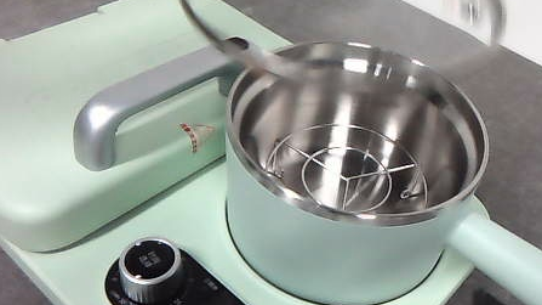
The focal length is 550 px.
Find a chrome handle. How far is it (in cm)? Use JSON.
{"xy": [97, 120], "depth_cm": 31.2}
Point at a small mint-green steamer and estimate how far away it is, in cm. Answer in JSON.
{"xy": [359, 156], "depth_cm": 37.5}
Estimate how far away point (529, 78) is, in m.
0.66
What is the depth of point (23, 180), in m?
0.32
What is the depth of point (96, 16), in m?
0.45
